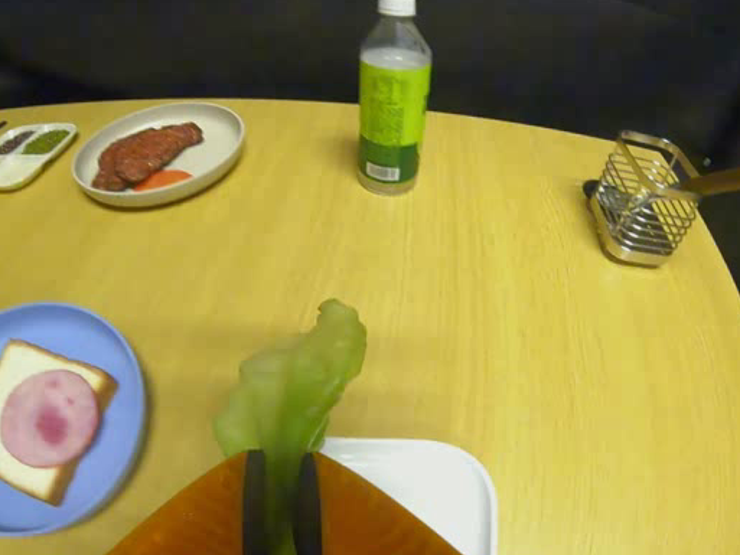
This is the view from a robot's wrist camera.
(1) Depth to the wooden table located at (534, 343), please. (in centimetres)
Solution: 34.3 centimetres
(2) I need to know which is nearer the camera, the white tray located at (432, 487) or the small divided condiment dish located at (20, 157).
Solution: the white tray
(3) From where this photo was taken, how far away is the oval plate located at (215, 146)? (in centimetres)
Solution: 50.9 centimetres
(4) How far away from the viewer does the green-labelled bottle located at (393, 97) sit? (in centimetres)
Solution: 37.5 centimetres
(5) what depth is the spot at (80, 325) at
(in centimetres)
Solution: 30.7 centimetres
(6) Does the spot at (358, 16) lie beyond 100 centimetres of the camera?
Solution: no
